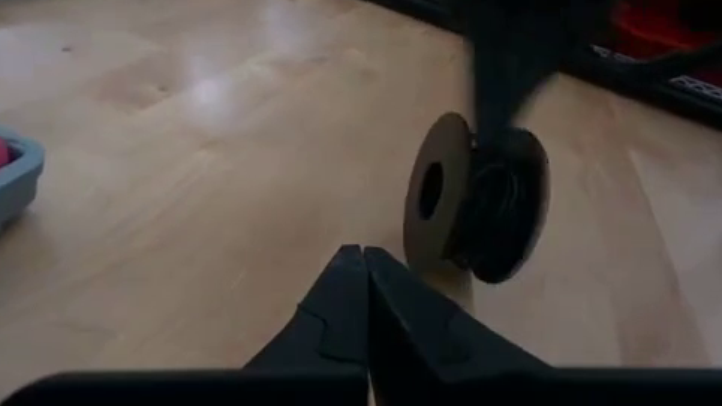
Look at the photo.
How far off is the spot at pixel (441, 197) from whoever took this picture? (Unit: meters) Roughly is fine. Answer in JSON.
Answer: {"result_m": 0.19}
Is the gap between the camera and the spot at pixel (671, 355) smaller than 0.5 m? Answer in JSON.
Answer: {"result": true}
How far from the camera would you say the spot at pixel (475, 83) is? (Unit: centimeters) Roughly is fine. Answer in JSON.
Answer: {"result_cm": 19}
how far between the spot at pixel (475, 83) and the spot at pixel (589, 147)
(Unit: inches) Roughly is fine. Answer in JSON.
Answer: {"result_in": 11}
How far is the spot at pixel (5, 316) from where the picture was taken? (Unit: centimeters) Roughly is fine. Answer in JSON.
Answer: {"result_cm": 14}
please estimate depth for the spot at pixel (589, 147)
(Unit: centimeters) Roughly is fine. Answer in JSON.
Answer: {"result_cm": 42}
